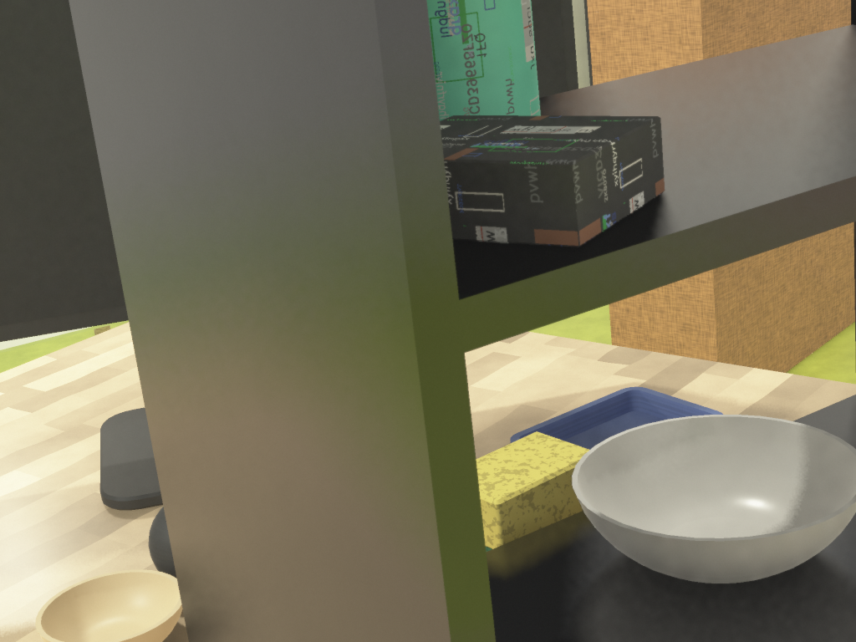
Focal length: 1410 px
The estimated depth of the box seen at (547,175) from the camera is 0.48 m.
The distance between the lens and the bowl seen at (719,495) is 0.82 m.
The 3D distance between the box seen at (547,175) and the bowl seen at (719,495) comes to 0.40 m.
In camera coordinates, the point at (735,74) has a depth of 0.76 m.
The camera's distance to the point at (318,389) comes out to 0.50 m.
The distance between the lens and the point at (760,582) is 0.74 m.
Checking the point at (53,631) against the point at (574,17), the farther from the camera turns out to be the point at (574,17).
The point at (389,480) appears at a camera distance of 0.47 m.
